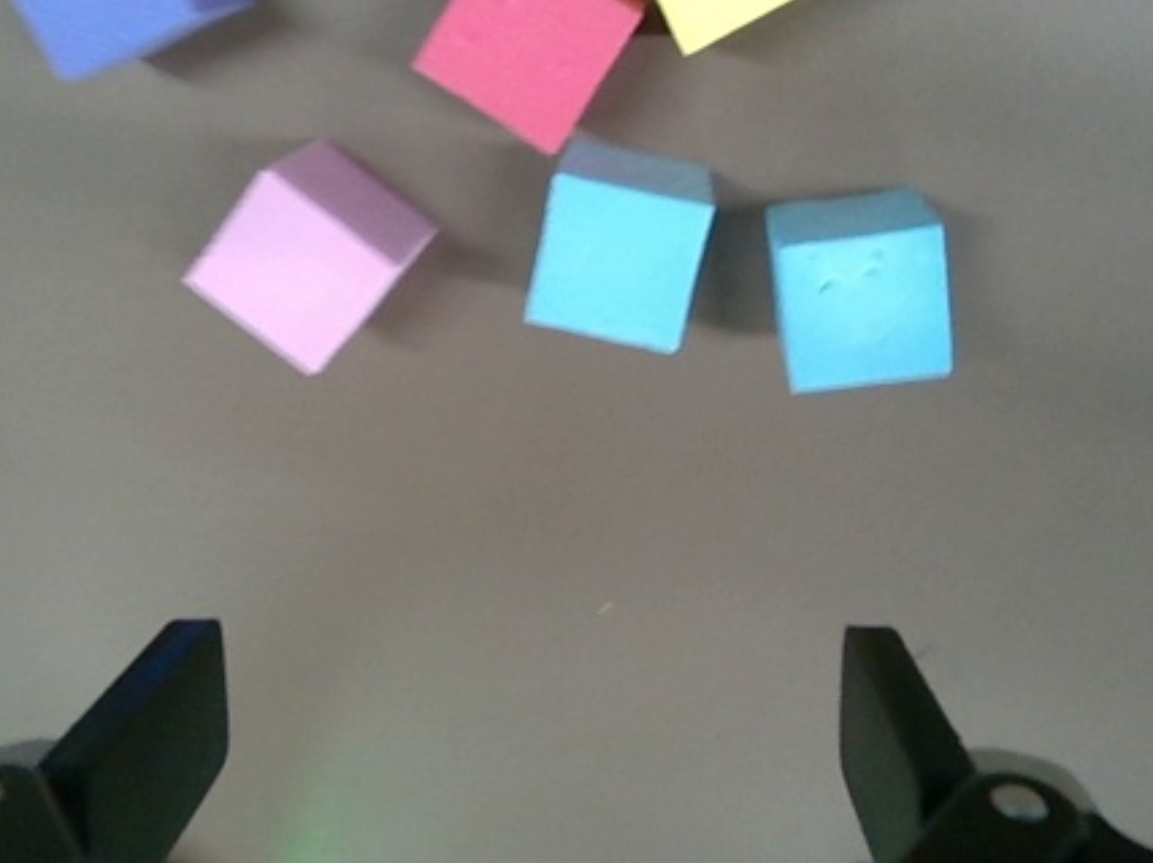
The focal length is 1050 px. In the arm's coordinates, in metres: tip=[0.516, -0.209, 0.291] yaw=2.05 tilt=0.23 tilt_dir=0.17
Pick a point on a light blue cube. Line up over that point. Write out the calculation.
Light blue cube: pixel (629, 215)
Where the gripper would land: (615, 258)
Offset right in the image ≈ 0.006 m
Offset up in the image ≈ 0.017 m
Image right, in the arm's axes = (cos(yaw), sin(yaw)) = (cos(2.05), sin(2.05)) = (-0.461, 0.887)
Image up, in the arm's axes = (-sin(yaw), cos(yaw)) = (-0.887, -0.461)
Move = offset right × image right + offset up × image up = 0.006 × (-0.461, 0.887) + 0.017 × (-0.887, -0.461) = (-0.018, -0.003) m
Target = tip + move = (0.516, -0.209) + (-0.018, -0.003) = (0.498, -0.212) m
Distance to move = √((-0.018)² + (-0.003)²) = 0.018 m
Lined up before moving (within 0.02 m)? 0.018 < 0.02, so yes
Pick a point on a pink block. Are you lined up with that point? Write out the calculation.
Pink block: pixel (323, 236)
Where the gripper would land: (615, 258)
Offset right in the image ≈ -0.111 m
Offset up in the image ≈ 0.008 m
Image right, in the arm's axes = (cos(yaw), sin(yaw)) = (cos(2.05), sin(2.05)) = (-0.461, 0.887)
Image up, in the arm's axes = (-sin(yaw), cos(yaw)) = (-0.887, -0.461)
Move = offset right × image right + offset up × image up = -0.111 × (-0.461, 0.887) + 0.008 × (-0.887, -0.461) = (0.044, -0.102) m
Target = tip + move = (0.516, -0.209) + (0.044, -0.102) = (0.560, -0.311) m
Distance to move = √(0.044² + (-0.102)²) = 0.111 m
Lined up (within 0.02 m)? 0.111 ≥ 0.02, so no
